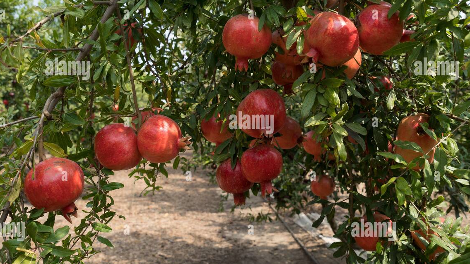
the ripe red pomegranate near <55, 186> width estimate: 9 centimetres
